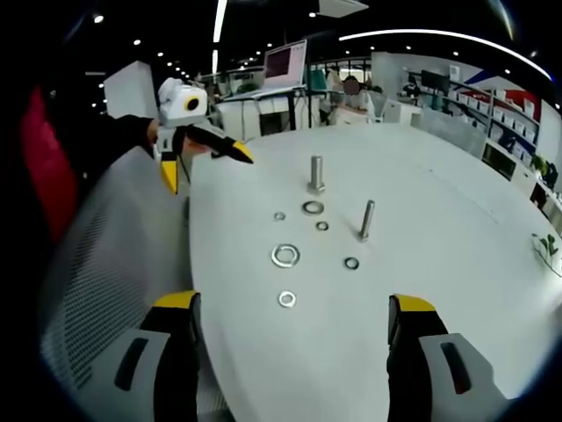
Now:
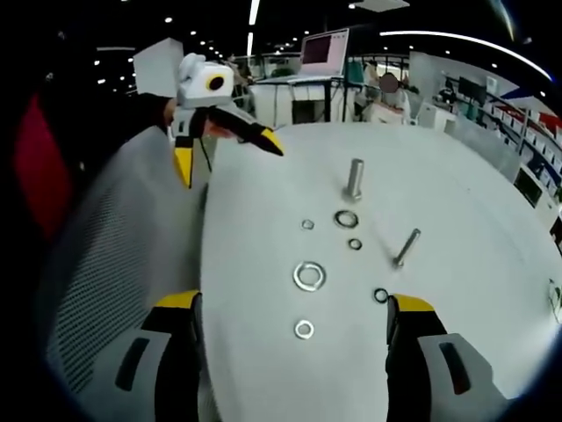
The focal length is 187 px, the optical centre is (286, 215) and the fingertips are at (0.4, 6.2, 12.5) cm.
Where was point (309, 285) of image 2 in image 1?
[286, 262]
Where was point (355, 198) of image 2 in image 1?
[319, 189]
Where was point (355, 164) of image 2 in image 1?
[314, 160]
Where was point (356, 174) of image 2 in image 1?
[316, 169]
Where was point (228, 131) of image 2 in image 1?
[205, 146]
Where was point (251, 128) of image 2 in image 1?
[224, 142]
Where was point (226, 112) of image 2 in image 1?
[201, 129]
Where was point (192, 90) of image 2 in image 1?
[173, 112]
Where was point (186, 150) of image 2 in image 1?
[172, 163]
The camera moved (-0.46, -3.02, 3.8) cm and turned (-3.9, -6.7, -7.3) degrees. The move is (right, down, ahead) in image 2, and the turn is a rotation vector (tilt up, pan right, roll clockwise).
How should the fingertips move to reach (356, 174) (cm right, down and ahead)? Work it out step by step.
Same point in image 1: (316, 169)
Lens distortion: small
Corrected for the turn = (316, 169) rotated by (3.9, 6.7, 7.3) degrees = (347, 160)
Parallax in y = 160 - 174 = -14 px
Pixels from centre = 160 - 215 = -55 px
Depth = (focal length * move down - pixels from centre * move ahead) / parallax = (187 * (-3.02) - (-55) * 3.8) / (-14) = (-564.74 - (-209)) / (-14) = -355.74 / (-14) = 25.4 cm
Right of the camera ~ 10.0 cm
Down from the camera ~ -6.0 cm
From the fingertips = (right, down, depth) - fingertips = (10.0, -6.0, 25.4) - (0.4, 6.2, 12.5) = (9.6, -12.2, 12.9) cm
Is that point where the fingertips would close? no
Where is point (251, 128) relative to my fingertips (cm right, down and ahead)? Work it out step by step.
Same point in image 1: (224, 142)
Lens distortion: small
Corrected for the turn = (224, 142) rotated by (3.9, 6.7, 7.3) degrees = (256, 123)
Parallax in x = 256 - 251 = 5 px, too small to triangulate
Estimated depth ~ 25.3 cm
Right of the camera ~ -5.3 cm
Down from the camera ~ -12.9 cm
From the fingertips = (right, down, depth) - fingertips = (-5.3, -12.9, 25.3) - (0.4, 6.2, 12.5) = (-5.7, -19.1, 12.8) cm
Is that point where the fingertips would close? no
